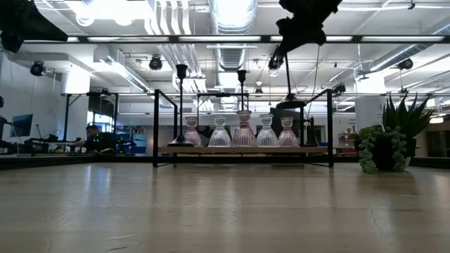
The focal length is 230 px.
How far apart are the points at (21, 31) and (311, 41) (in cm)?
60.2
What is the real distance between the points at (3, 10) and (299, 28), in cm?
55.7
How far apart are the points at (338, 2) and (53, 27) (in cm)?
58.4
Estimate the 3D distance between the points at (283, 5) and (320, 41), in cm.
15.8
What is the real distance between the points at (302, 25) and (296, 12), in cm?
5.8
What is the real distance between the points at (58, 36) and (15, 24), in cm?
7.2
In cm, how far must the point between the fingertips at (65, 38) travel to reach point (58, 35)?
1.7
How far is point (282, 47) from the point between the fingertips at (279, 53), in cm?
1.7
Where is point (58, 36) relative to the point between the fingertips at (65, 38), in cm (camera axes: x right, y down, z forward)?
-0.3, 0.3, -1.7
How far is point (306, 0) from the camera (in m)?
0.491
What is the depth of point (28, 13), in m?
0.423
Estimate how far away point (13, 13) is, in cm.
42.3
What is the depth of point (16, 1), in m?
0.372
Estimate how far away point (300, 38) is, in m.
0.502
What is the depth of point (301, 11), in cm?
42.8
